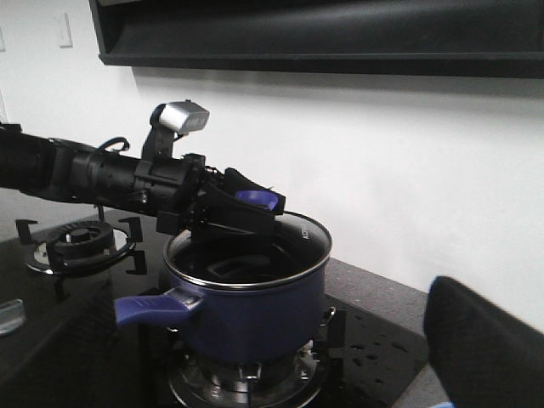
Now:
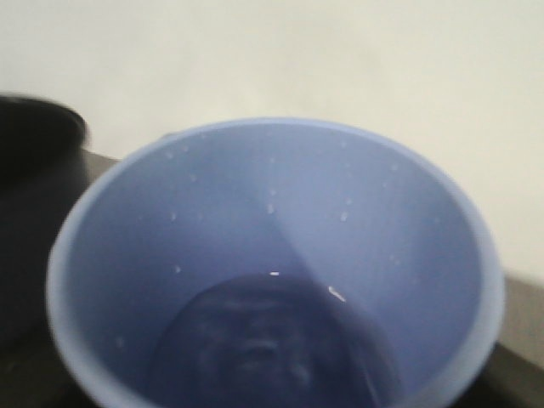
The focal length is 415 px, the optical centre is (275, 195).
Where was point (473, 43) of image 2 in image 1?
out of view
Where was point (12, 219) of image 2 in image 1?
[296, 290]
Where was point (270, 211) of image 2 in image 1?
hidden
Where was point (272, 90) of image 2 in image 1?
[431, 200]
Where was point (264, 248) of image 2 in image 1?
hidden
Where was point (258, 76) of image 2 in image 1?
[420, 190]
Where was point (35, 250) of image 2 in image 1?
[301, 307]
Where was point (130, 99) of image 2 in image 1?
[319, 201]
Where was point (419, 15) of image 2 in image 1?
out of view
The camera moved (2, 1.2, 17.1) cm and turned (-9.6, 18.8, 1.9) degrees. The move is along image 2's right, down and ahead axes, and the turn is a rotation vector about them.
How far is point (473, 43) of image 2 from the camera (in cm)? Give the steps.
Match in image 1: out of view, so can't triangulate
Estimated depth ~ 33.7 cm
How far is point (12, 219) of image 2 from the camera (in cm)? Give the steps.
Match in image 1: (296, 290)
Lens distortion: small
Corrected for the turn = (296, 290) rotated by (9.6, -18.8, -1.9) degrees = (160, 222)
Parallax in x = 160 - 12 = 148 px
Pixels from centre = 160 - 275 = -115 px
Depth = (focal length * move right - pixels from centre * move ahead) / parallax = (415 * 2 - (-115) * 17.1) / 148 = (830 - (-1966.5)) / 148 = 2796.5 / 148 = 18.9 cm
